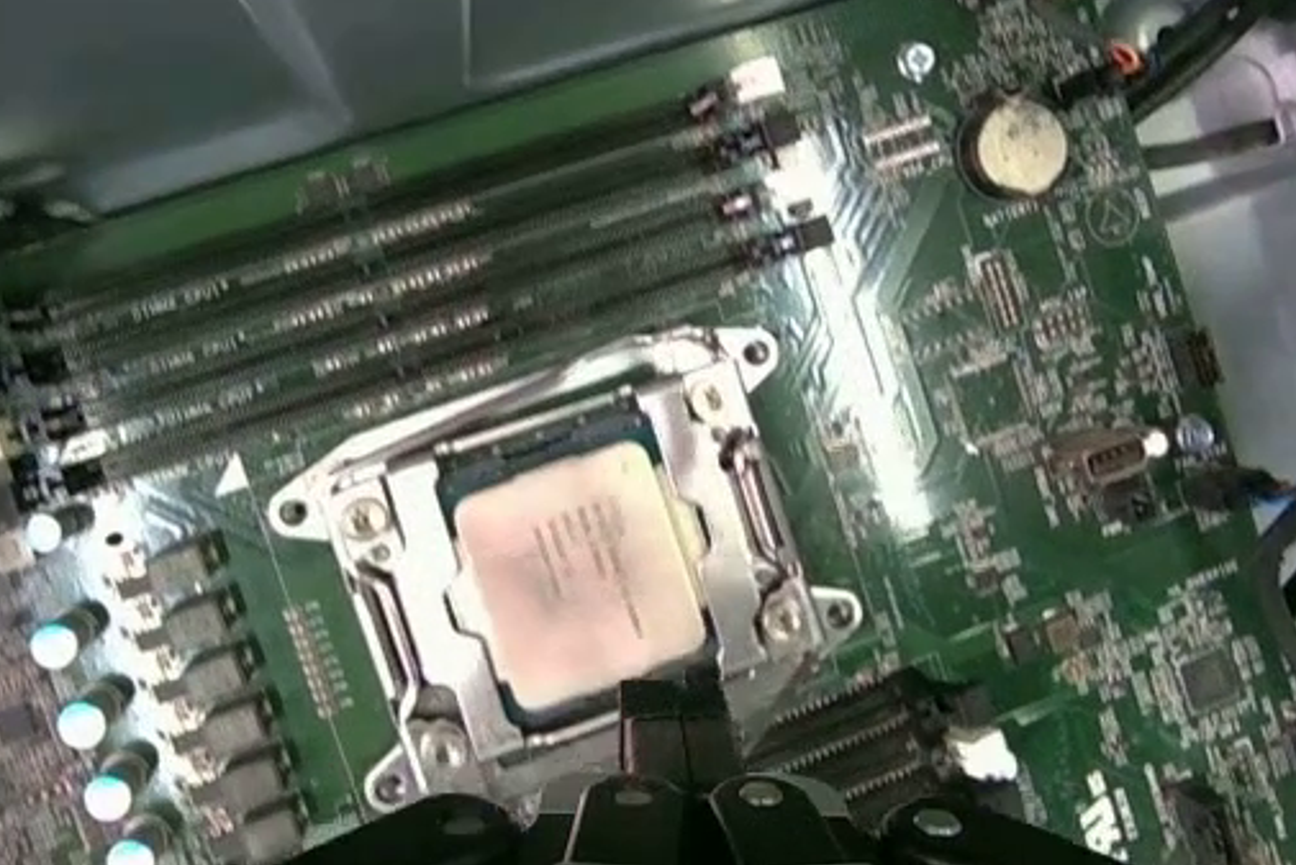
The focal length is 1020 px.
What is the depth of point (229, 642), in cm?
18.7
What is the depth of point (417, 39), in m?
0.15
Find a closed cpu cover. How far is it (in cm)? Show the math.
Pixel: (686, 442)
Edge pixels: (367, 648), (784, 509)
Size in the image = √((784 - 367)² + (648 - 509)²) = 440 px
True size ≈ 8.3 cm
Distance from the camera = focal length × true size / size in the image = 1020 × 8.3 / 440 = 19.2 cm
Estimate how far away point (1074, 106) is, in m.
0.22
